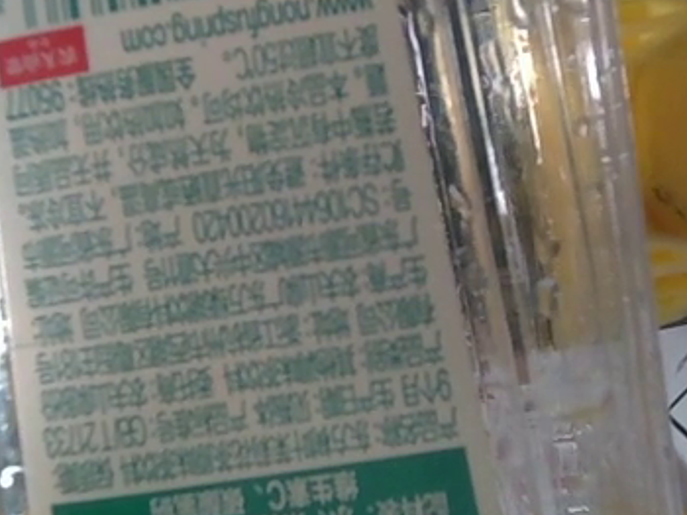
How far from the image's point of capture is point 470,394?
0.206 feet

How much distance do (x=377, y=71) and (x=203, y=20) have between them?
0.01 m

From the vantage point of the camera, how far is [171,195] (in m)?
0.06

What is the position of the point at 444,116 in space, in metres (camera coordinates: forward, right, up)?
(0.066, 0.009, 0.012)

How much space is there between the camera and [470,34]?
6.6 centimetres

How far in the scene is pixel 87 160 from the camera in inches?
2.50

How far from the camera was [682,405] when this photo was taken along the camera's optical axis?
20.70 inches

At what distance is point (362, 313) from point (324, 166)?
1.2 centimetres

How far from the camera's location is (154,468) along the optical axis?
62 mm

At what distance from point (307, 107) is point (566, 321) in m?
0.03

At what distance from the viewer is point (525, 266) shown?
6.7cm

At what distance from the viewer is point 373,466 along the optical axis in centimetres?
6.2

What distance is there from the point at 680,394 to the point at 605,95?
0.52 m

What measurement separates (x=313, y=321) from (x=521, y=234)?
20mm

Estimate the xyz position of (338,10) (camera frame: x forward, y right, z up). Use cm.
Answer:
(6.3, 0.0, 2.0)

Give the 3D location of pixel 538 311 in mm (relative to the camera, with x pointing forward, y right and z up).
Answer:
(67, 17, -5)

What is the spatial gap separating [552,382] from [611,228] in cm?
1.5

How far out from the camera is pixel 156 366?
0.06m
